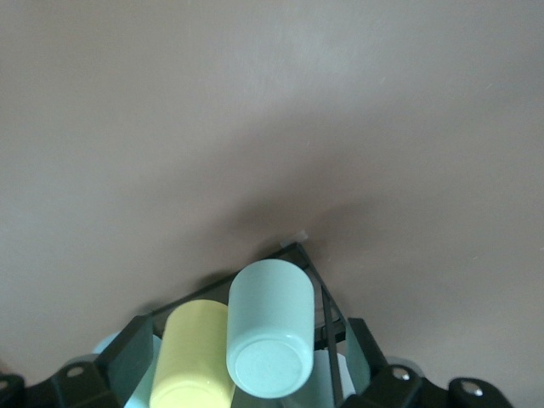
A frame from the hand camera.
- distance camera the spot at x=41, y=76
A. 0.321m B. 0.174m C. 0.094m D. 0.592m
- A.
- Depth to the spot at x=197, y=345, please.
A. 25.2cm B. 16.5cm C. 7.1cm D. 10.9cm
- A.
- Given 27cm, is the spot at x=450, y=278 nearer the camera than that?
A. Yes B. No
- B.
